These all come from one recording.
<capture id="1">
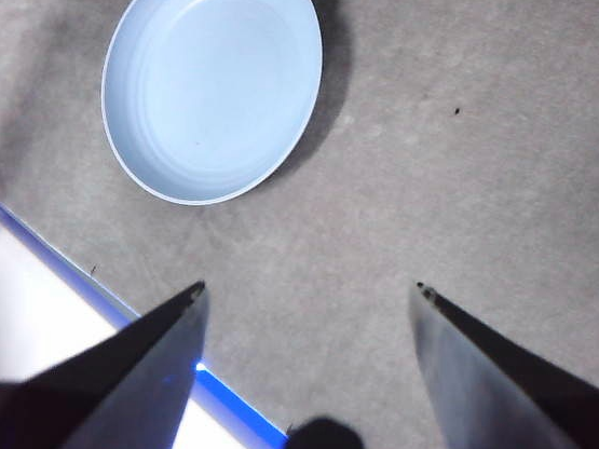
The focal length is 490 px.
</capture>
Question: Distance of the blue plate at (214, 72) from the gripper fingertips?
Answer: 303 millimeters

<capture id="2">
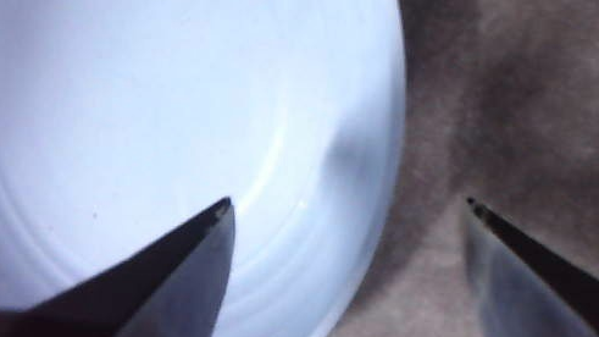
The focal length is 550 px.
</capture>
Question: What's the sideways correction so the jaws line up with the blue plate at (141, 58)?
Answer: Left 69 millimeters

